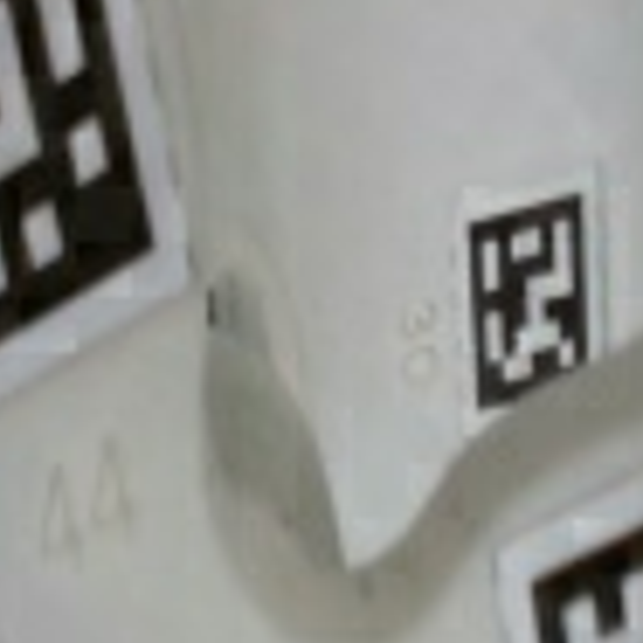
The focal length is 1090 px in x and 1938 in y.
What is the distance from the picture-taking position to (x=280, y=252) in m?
0.201

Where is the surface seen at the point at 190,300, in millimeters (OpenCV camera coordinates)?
(-11, -1, 90)

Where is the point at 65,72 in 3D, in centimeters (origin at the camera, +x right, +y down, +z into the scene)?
(-2.1, -1.1, 8.7)

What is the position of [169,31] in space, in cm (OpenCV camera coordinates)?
(-1.2, -1.3, 8.8)

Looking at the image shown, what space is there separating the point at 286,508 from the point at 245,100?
0.092 meters

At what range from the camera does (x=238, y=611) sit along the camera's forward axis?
94 millimetres

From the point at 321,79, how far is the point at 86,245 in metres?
0.113

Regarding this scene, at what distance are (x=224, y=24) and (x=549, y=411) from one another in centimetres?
10.8

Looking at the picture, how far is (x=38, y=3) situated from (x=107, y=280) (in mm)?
14

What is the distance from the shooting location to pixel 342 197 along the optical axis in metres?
0.201

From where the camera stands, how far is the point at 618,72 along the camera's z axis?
0.202 meters

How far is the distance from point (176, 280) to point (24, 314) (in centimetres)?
1.3

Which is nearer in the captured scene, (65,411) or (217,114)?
(65,411)

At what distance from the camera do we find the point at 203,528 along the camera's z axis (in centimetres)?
9.3

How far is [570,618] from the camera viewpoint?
0.097 metres

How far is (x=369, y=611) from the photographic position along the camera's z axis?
97 mm

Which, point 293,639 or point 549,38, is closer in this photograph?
point 293,639

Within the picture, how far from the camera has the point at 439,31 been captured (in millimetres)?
199

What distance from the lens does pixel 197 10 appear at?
0.636 ft
